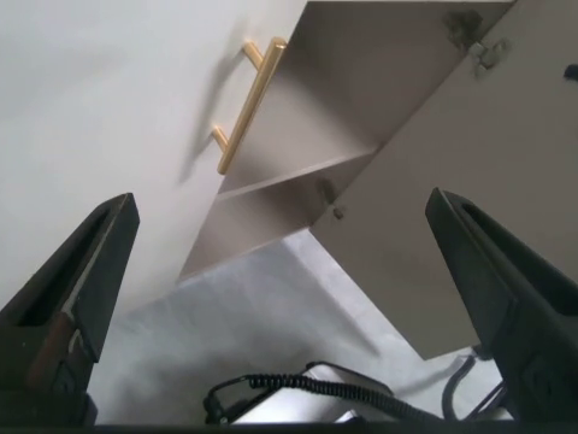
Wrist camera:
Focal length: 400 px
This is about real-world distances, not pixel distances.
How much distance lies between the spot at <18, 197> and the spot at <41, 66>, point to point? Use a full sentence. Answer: A straight line from the spot at <18, 197> to the spot at <41, 66> would be 12.0 centimetres long.
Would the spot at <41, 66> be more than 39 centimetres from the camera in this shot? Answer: Nope
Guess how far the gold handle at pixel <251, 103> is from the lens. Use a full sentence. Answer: The distance from the camera to the gold handle at pixel <251, 103> is 32.2 centimetres.
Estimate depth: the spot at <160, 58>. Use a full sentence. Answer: Looking through the camera, the spot at <160, 58> is about 26.2 centimetres away.
